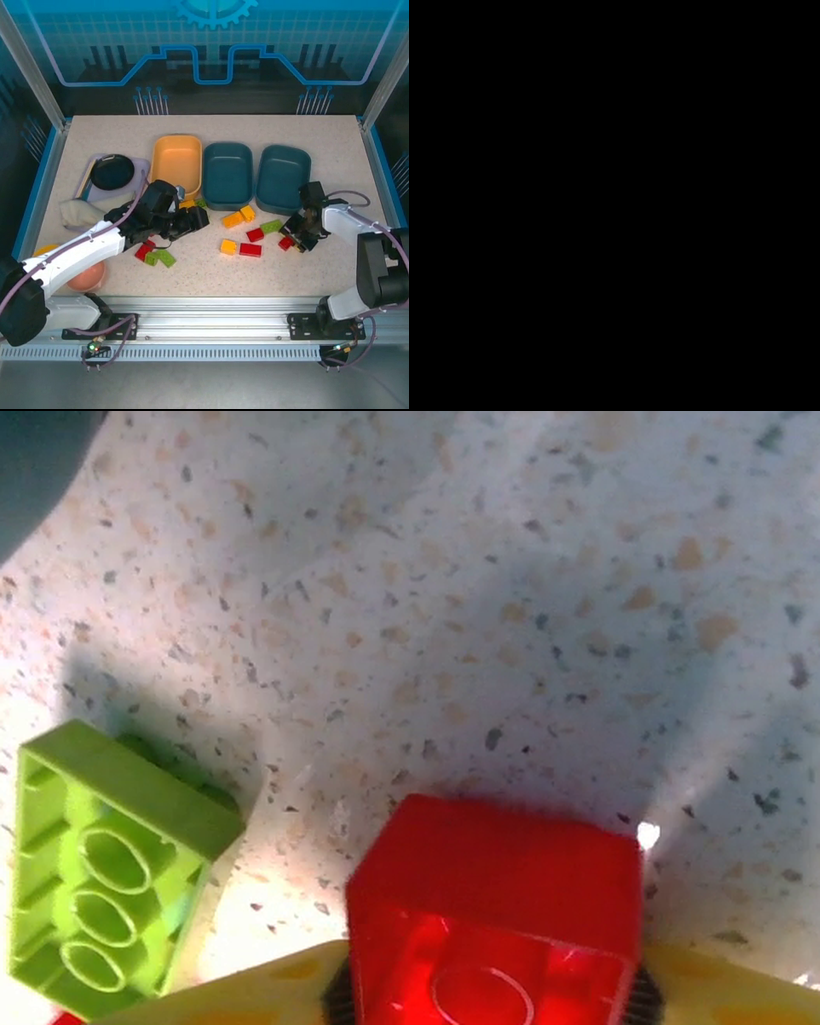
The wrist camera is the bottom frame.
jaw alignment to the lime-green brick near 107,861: 6.1 centimetres to the left and 1.3 centimetres up
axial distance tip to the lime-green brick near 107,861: 0.9 centimetres
